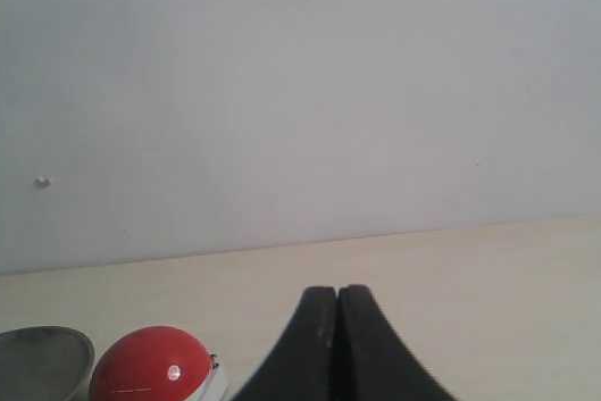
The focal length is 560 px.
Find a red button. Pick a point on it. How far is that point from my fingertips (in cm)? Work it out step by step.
Where the fingertips would meet: pixel (338, 329), depth ≈ 12.0 cm
Red button: pixel (152, 372), depth ≈ 41.1 cm
Ahead = object depth - fingertip depth = 41.1 - 12.0 = 29.1 cm
Right of the fingertips ≈ -13.1 cm
Down from the fingertips ≈ 11.2 cm
Straight-line distance = √(ahead² + right² + down²) = √(29.1² + (-13.1)² + 11.2²) = 33.8 cm
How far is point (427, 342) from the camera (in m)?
0.51
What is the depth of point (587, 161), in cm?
71.1
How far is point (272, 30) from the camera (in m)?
0.65
